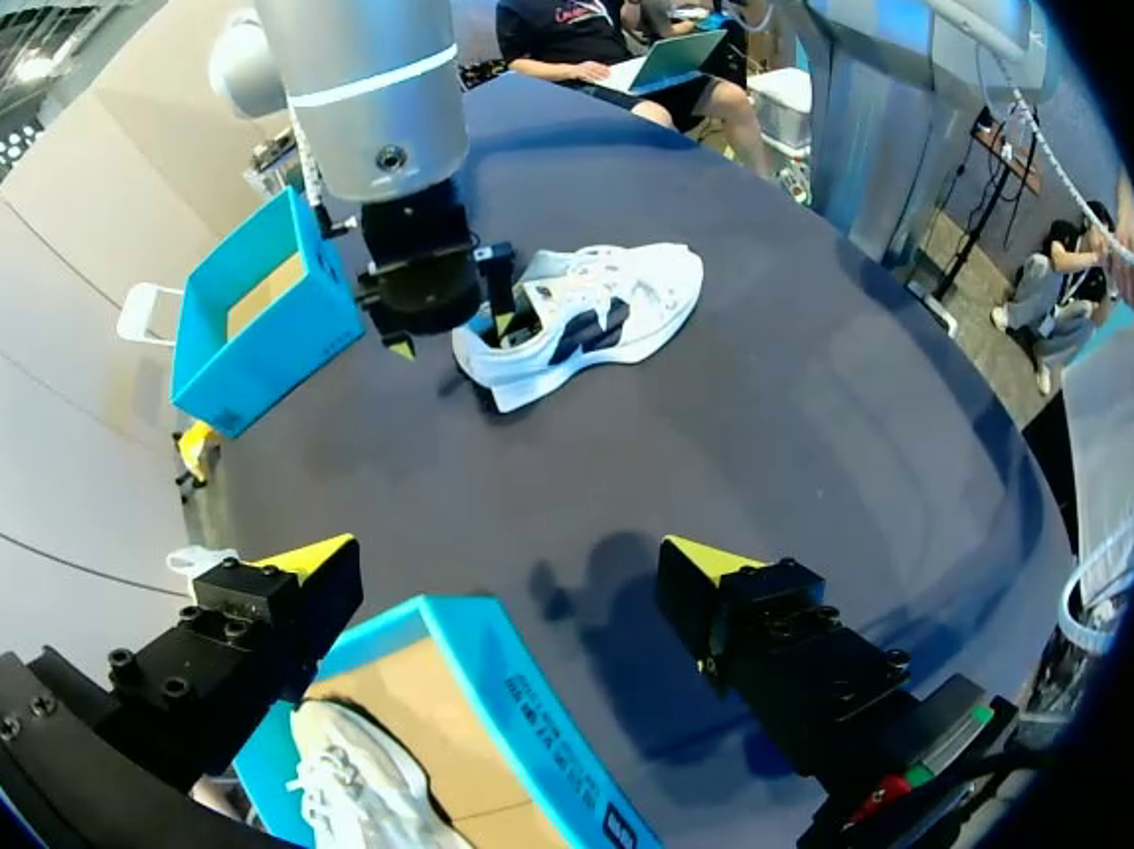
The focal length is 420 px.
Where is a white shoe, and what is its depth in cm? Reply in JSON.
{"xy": [597, 305], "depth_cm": 39.3}
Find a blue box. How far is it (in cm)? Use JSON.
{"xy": [228, 380], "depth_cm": 50.2}
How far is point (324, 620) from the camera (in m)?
0.08
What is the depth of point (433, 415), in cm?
48.6
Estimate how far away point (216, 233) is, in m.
2.17
